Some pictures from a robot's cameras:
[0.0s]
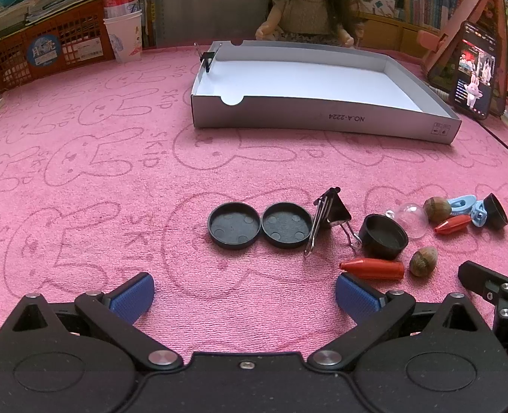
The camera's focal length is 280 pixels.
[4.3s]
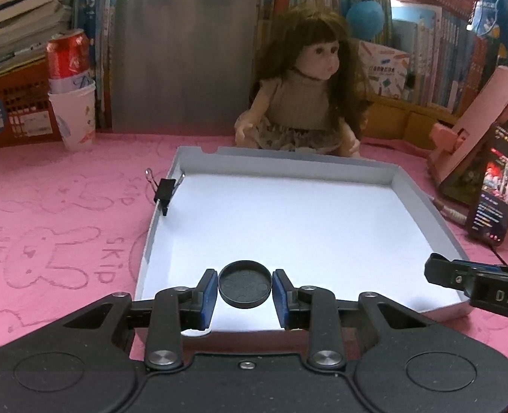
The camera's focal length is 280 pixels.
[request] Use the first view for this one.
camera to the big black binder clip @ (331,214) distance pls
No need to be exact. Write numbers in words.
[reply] One hundred fifty-six millimetres.
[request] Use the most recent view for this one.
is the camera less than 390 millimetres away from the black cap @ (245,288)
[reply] Yes.
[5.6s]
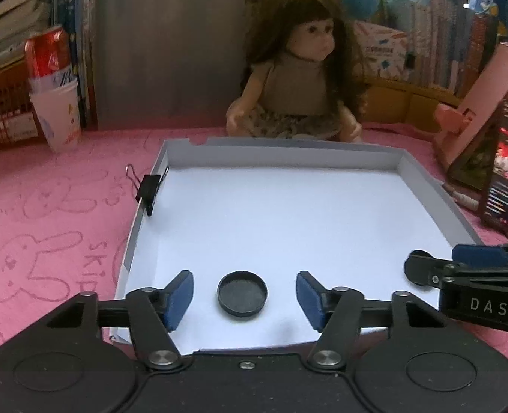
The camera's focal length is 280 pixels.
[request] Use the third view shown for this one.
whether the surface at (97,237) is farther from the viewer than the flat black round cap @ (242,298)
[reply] Yes.
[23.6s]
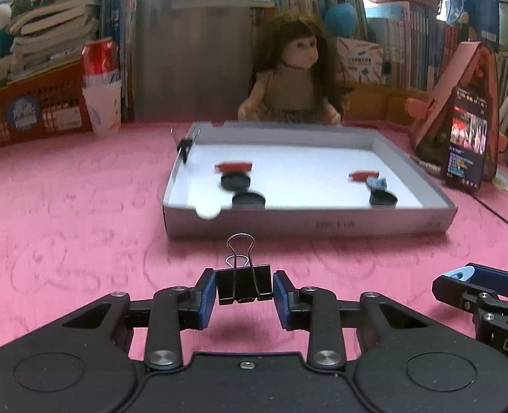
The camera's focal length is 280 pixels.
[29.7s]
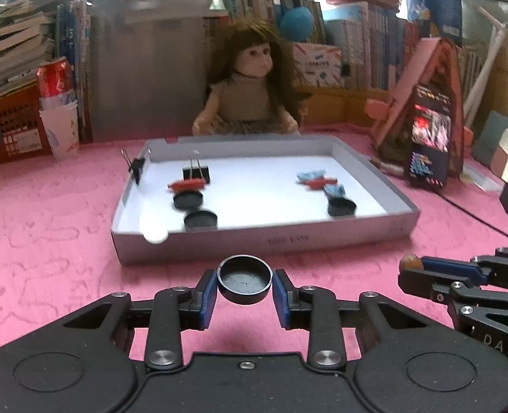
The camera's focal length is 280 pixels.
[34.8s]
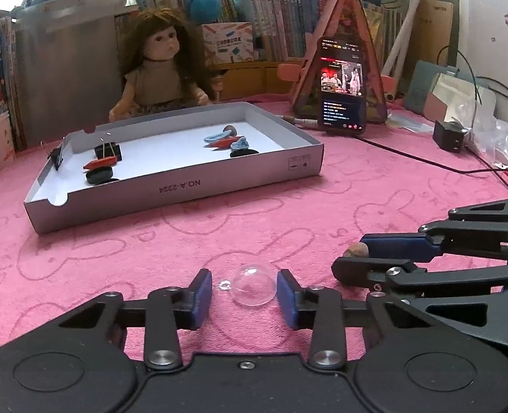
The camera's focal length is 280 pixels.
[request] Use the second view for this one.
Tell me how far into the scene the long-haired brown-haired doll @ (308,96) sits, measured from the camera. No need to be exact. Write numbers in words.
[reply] Three hundred seventy-three millimetres.
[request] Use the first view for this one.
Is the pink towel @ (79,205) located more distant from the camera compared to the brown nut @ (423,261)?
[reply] Yes.
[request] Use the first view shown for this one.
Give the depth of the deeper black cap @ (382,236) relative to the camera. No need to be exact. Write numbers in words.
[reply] One hundred seventy-four millimetres.
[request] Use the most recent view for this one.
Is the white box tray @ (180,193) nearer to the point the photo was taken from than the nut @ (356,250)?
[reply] No.
